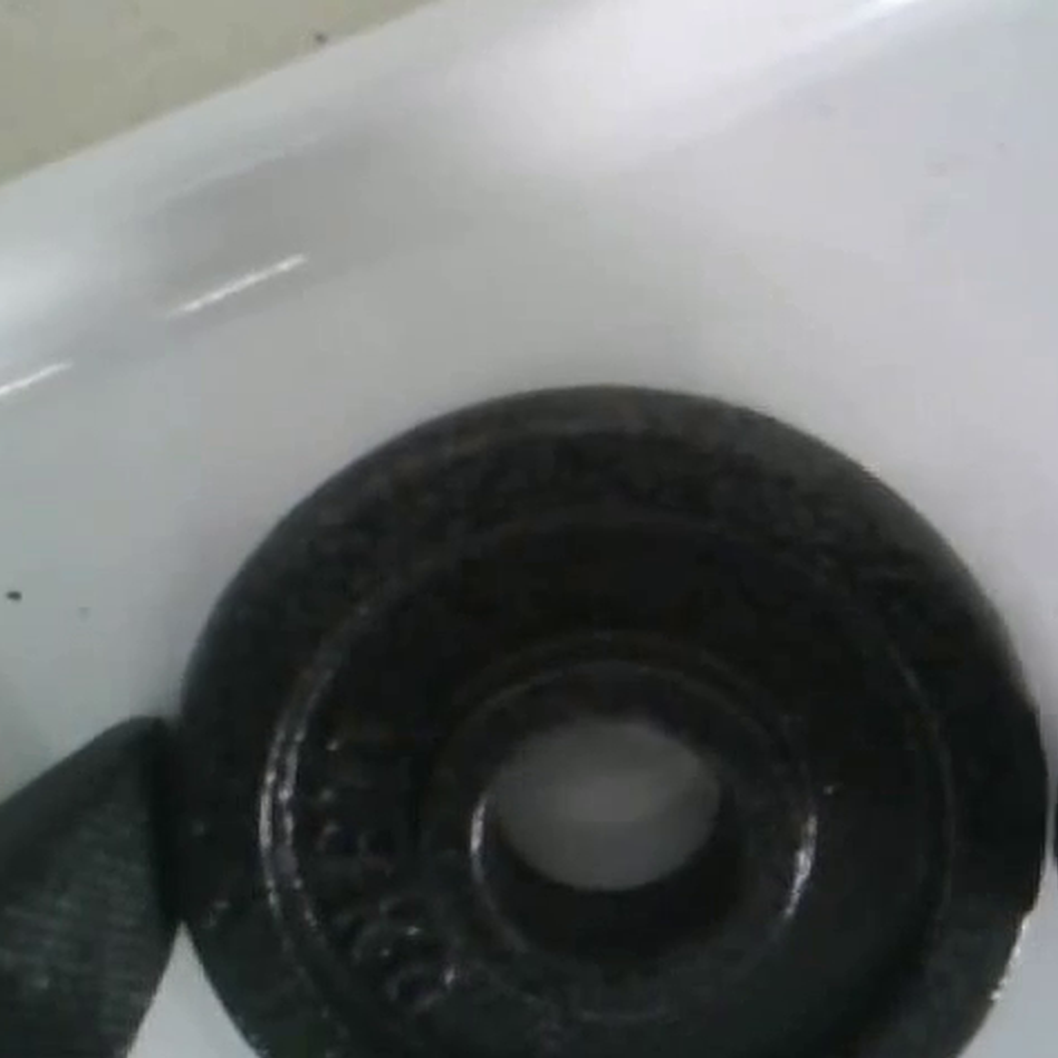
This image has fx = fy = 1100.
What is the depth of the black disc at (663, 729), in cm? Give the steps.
True size ≈ 8.1 cm
Edges: (179, 729), (1036, 729)
Size in pixels = 1036 − 179 = 857 px
Distance from the camera = focal length × true size / size in pixels = 1100 × 8.1 / 857 = 10.4 cm
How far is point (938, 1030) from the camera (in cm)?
10.5
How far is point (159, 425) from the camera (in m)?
0.116
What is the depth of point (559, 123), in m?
0.110
